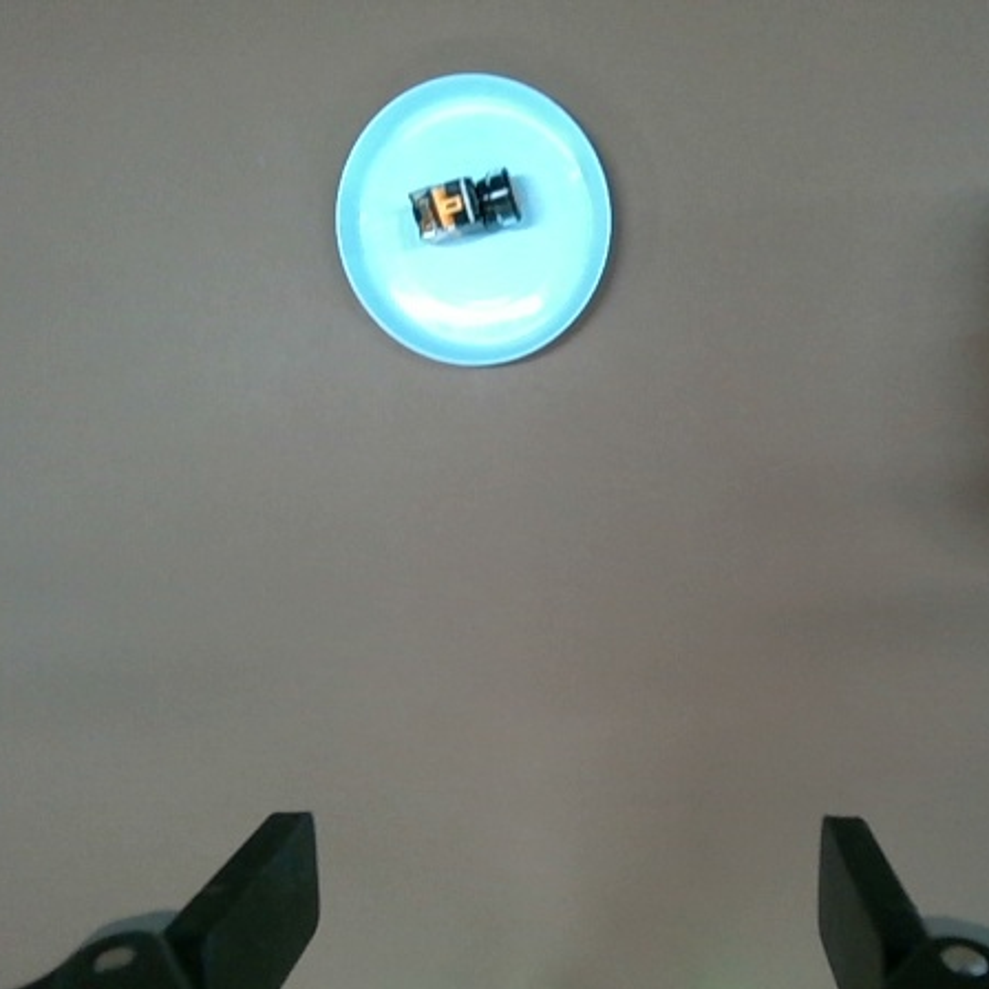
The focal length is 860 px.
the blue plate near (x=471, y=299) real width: 184 mm
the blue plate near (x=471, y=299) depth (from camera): 587 mm
